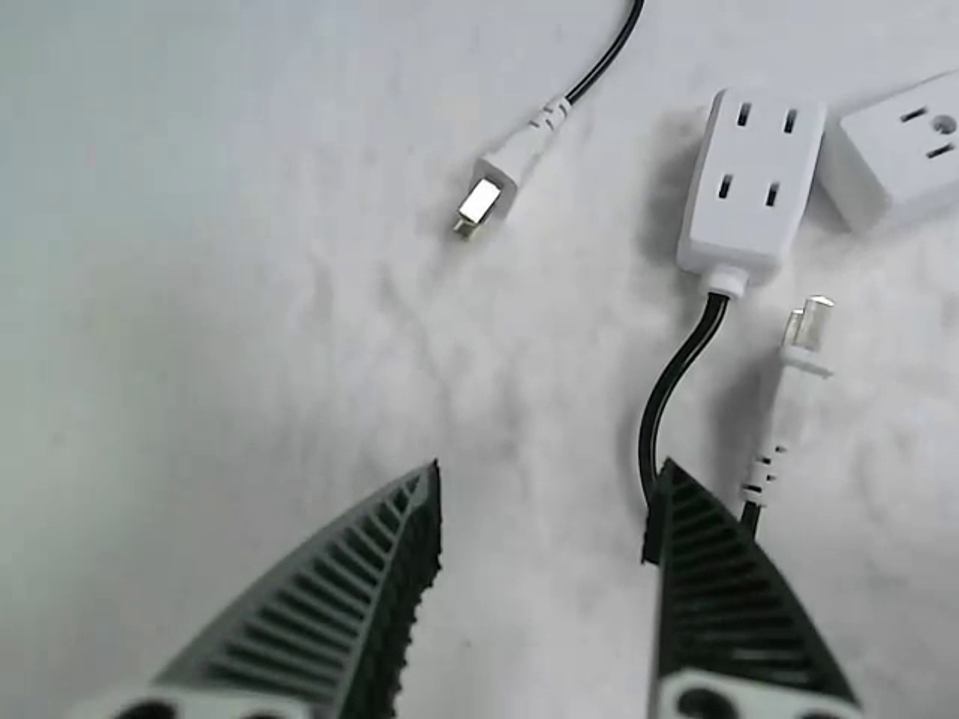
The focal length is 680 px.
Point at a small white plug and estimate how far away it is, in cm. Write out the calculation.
Location: (504, 168)
Endpoints: (461, 236), (541, 110)
Size in pixels = √((541 − 461)² + (236 − 110)²) = 149 px
Physical size ≈ 3.9 cm
Depth = focal length × physical size / size in pixels = 680 × 3.9 / 149 = 17.8 cm
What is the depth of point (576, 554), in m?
0.157
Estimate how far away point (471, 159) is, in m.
0.186
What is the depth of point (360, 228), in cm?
18.5
